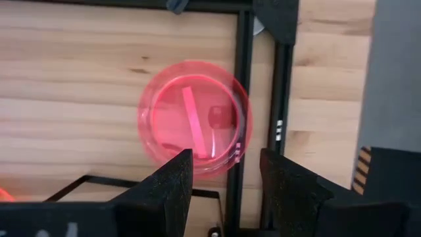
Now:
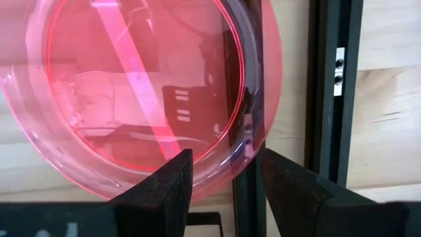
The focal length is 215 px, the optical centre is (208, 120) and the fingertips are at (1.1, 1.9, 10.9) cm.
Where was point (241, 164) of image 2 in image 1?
[231, 164]
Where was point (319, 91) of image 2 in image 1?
[270, 137]
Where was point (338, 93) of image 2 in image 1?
[278, 139]
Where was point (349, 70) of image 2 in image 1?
[283, 130]
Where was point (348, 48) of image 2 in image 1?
[283, 120]
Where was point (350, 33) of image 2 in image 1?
[283, 114]
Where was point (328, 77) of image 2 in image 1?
[274, 132]
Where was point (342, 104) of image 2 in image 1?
[280, 144]
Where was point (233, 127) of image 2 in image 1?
[231, 148]
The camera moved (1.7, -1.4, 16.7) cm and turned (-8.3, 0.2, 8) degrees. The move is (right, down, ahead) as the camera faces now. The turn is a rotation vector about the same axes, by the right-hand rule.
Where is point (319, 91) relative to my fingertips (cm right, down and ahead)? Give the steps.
Match in image 1: (270, 137)
Lens distortion: small
Corrected for the turn = (270, 137) rotated by (8.3, -0.2, -8) degrees = (269, 97)
Disparity in x = 269 - 319 = -50 px
Pixels from centre = 269 - 208 = 61 px
Depth = (focal length * move right - pixels from centre * move ahead) / disparity = (215 * 1.7 - 61 * 16.7) / (-50) = (365.5 - 1018.7) / (-50) = -653.2 / (-50) = 13.1 cm
Right of the camera = (x - centre x) * depth / focal length = (319 - 208) * 13.1 / 215 = 6.8 cm
Down from the camera = (y - centre y) * depth / focal length = (91 - 120) * 13.1 / 215 = -1.8 cm
From the fingertips = (right, down, depth) - fingertips = (6.8, -1.8, 13.1) - (1.1, 1.9, 10.9) = (5.7, -3.7, 2.2) cm
Is that point where the fingertips would close? no
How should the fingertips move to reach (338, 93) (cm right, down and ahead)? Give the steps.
Match in image 1: (278, 139)
Lens distortion: small
Corrected for the turn = (278, 139) rotated by (8.3, -0.2, -8) degrees = (277, 98)
Disparity in x = 277 - 338 = -61 px
Pixels from centre = 277 - 208 = 69 px
Depth = (focal length * move right - pixels from centre * move ahead) / disparity = (215 * 1.7 - 69 * 16.7) / (-61) = (365.5 - 1152.3) / (-61) = -786.8 / (-61) = 12.9 cm
Right of the camera = (x - centre x) * depth / focal length = (338 - 208) * 12.9 / 215 = 7.8 cm
Down from the camera = (y - centre y) * depth / focal length = (93 - 120) * 12.9 / 215 = -1.6 cm
From the fingertips = (right, down, depth) - fingertips = (7.8, -1.6, 12.9) - (1.1, 1.9, 10.9) = (6.7, -3.5, 2.0) cm
Is that point where the fingertips would close? no
